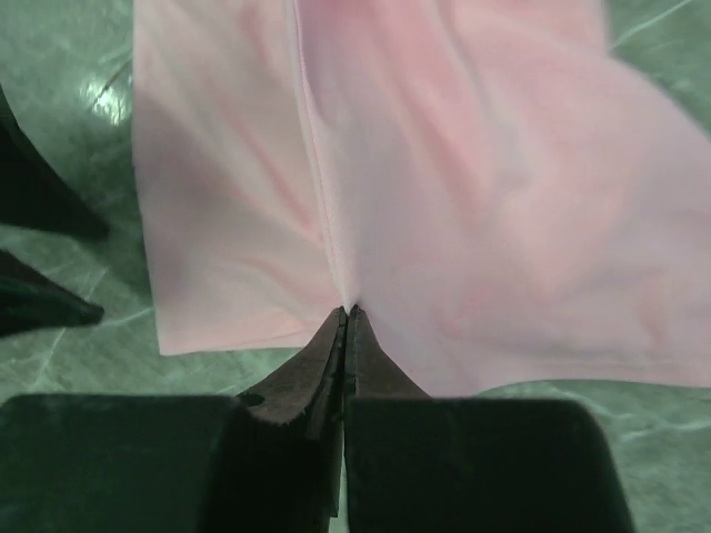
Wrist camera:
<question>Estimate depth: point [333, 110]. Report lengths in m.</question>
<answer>0.267 m</answer>
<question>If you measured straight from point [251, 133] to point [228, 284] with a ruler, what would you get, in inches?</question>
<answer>4.0 in</answer>
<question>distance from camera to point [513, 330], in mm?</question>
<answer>287 mm</answer>
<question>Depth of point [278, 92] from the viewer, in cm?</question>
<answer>27.6 cm</answer>
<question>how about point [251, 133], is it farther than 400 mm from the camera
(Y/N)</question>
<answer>N</answer>
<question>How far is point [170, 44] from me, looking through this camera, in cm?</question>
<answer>27.5 cm</answer>
